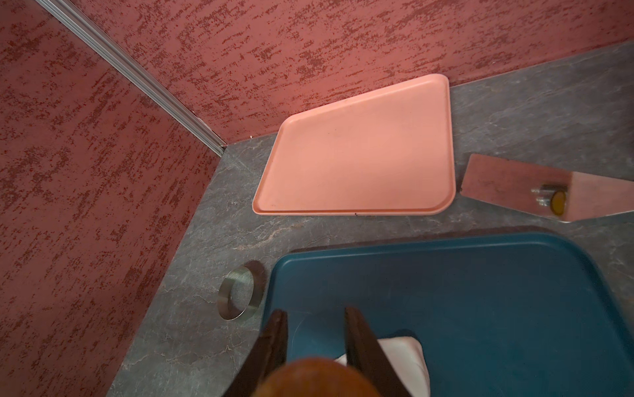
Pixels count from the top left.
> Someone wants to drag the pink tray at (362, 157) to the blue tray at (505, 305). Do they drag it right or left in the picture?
Right.
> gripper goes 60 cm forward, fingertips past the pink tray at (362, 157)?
Yep.
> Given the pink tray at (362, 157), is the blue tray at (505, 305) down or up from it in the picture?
Down.
